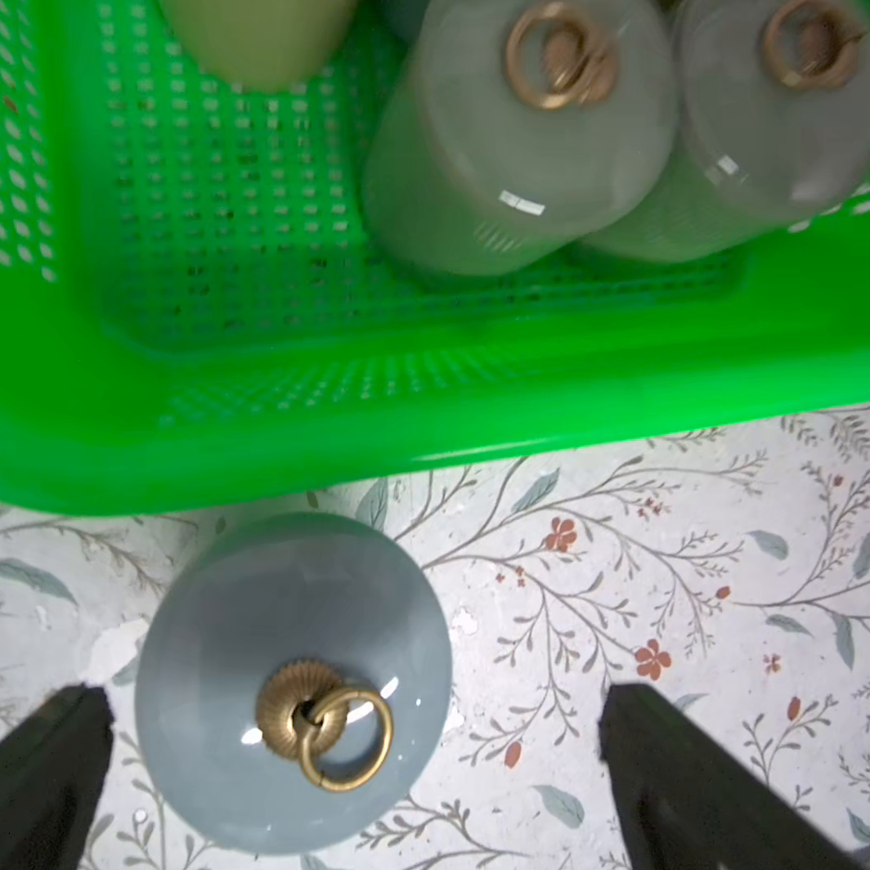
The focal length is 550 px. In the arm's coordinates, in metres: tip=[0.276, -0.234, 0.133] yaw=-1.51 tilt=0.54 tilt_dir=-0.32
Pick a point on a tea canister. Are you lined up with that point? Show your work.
Tea canister: pixel (294, 683)
Where the gripper would land: (337, 636)
Offset right in the image ~ -0.011 m
Offset up in the image ~ -0.008 m
Image right, in the arm's axes = (cos(yaw), sin(yaw)) = (cos(-1.51), sin(-1.51)) = (0.061, -0.998)
Image up, in the arm's axes = (-sin(yaw), cos(yaw)) = (0.998, 0.061)
Move = offset right * image right + offset up * image up = -0.011 * (0.061, -0.998) + (-0.008) * (0.998, 0.061) = (-0.009, 0.010) m
New position = tip + move = (0.276, -0.234) + (-0.009, 0.010) = (0.267, -0.224) m
Distance to move = sqrt((-0.009)**2 + 0.010**2) = 0.013 m
Lined up (within 0.02 m)? 0.013 < 0.02, so yes
